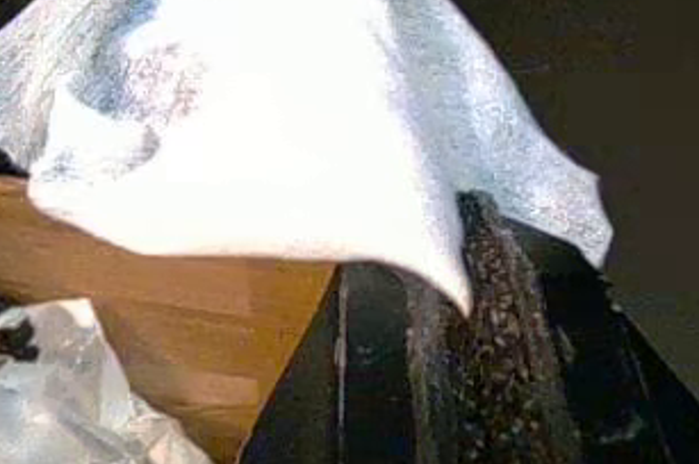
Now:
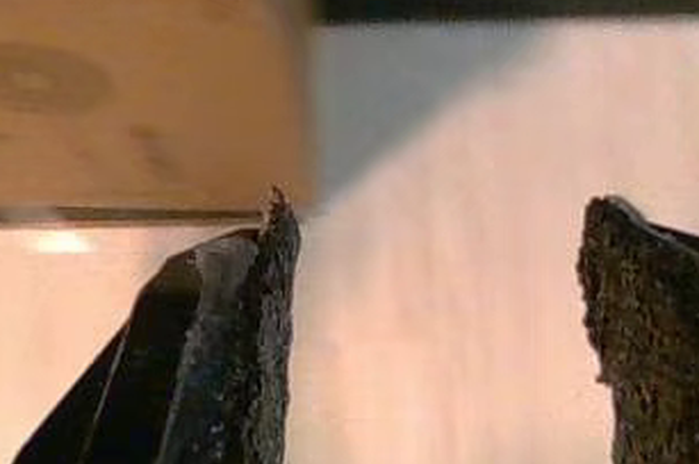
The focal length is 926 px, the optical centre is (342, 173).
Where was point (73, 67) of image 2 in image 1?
out of view
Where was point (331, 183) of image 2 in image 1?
out of view
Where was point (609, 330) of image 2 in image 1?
on the gripper
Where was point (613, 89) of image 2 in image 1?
out of view
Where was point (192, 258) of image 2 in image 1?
on the gripper
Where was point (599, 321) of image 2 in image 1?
on the gripper
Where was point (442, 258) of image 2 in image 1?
out of view
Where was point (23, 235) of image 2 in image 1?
out of view
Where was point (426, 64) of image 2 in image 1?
out of view
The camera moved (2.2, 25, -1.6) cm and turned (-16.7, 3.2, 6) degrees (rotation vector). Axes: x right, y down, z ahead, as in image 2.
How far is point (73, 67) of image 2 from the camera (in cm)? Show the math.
Same point in image 1: out of view, so can't triangulate
Depth ≈ 49.7 cm
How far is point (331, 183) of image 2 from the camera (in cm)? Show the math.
Same point in image 1: out of view, so can't triangulate
Depth ≈ 76.6 cm
